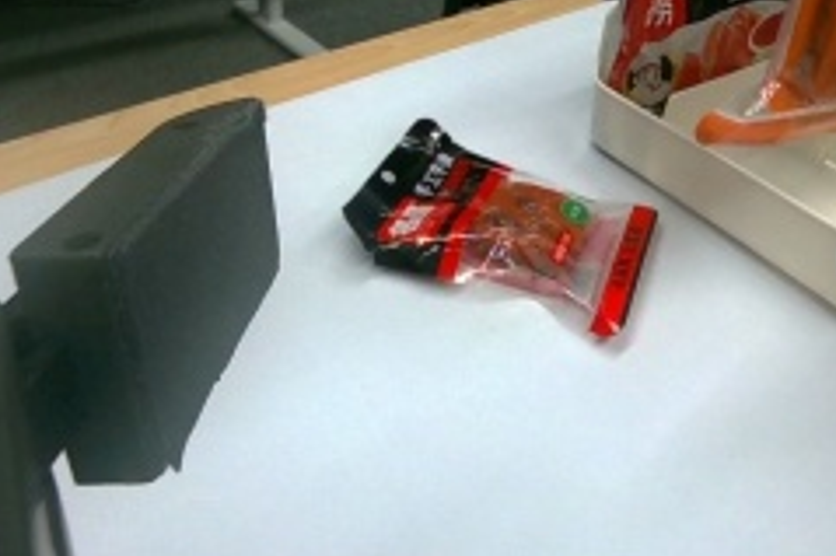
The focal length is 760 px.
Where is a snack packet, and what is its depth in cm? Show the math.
Pixel: (456, 218)
Edges: (368, 179), (637, 269)
Span in pixels = √((637 - 368)² + (269 - 179)²) = 284 px
Actual span ≈ 15.1 cm
Distance = focal length · actual span / span in pixels = 760 · 15.1 / 284 = 40.4 cm
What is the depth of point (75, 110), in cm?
157.3
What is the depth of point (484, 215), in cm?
39.6
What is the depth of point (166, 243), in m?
0.074
